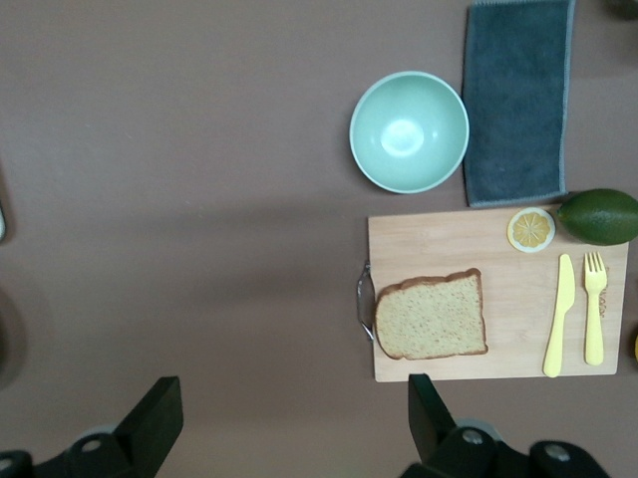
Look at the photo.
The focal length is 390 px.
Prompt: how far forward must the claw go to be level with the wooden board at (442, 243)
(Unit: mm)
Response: 340

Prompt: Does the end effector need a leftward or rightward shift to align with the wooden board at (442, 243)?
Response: right

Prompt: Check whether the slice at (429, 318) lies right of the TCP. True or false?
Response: True

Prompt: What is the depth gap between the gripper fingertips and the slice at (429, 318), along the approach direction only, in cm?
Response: 33.9

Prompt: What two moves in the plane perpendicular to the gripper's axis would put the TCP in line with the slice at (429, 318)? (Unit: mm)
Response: 157 right, then 83 down

